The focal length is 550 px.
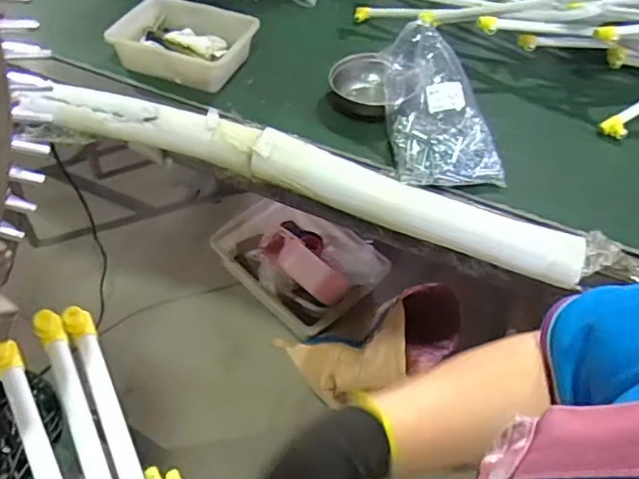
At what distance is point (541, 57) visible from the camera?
1165 mm

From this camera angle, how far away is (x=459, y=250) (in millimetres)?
817

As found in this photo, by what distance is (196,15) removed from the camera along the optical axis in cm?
100.6

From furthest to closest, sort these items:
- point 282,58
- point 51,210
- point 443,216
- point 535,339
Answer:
point 51,210
point 282,58
point 443,216
point 535,339

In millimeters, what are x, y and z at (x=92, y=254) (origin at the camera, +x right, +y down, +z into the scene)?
(-767, 51, 1781)

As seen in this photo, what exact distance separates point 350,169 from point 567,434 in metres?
0.642

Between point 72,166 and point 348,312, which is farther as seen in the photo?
point 72,166

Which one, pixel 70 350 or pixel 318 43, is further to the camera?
pixel 318 43

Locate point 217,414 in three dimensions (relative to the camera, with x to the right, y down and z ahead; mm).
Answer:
(-286, 484, 1512)

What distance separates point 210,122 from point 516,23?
600 mm

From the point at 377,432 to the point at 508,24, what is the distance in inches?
36.13

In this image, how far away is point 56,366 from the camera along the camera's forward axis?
0.427m

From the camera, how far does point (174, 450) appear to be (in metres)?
1.403

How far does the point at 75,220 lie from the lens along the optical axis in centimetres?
191.8

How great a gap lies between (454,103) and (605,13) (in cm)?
40.2

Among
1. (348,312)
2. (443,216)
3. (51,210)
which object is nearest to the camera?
(443,216)

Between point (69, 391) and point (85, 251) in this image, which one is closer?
point (69, 391)

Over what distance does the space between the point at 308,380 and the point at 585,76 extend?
3.378 ft

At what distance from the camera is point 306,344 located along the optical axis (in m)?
1.614

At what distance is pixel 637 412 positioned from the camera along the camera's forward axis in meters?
0.230

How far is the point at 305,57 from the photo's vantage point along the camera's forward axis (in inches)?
44.69

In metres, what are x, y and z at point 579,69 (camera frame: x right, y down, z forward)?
(0.522, -0.346, 1.152)

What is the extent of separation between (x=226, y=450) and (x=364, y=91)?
0.994 metres
